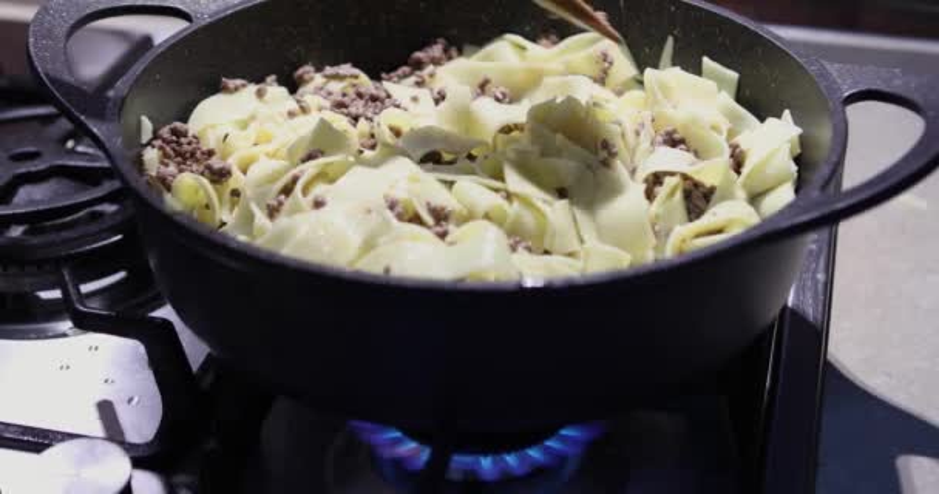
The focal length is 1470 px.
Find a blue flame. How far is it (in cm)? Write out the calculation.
Pixel: (479, 462)
Opposite edges: (355, 434), (581, 453)
Span in pixels = √((581 - 355)² + (453 - 434)²) = 227 px
Physical span ≈ 8.4 cm
Distance = focal length × physical span / span in pixels = 1470 × 8.4 / 227 = 54.4 cm
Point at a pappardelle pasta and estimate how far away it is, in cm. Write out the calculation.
Pixel: (479, 162)
Opposite edges: (145, 167), (799, 148)
Span in pixels = √((799 - 145)² + (167 - 148)²) = 654 px
Physical span ≈ 25.4 cm
Distance = focal length × physical span / span in pixels = 1470 × 25.4 / 654 = 57.1 cm
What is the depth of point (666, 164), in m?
0.570
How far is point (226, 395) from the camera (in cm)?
55.7
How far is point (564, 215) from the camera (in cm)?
54.1
